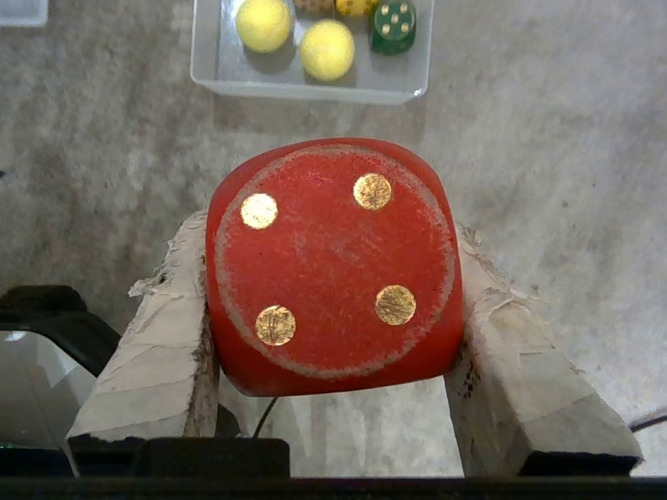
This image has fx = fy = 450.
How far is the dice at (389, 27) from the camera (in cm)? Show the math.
Physical span ≈ 5.2 cm
Endpoints: (370, 27), (415, 27)
Apparent span = 415 - 370 = 45 px
Distance = focal length × physical span / apparent span = 450 × 5.2 / 45 = 52.0 cm
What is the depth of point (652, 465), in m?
0.601
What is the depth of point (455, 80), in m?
0.562
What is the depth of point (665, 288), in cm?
57.6
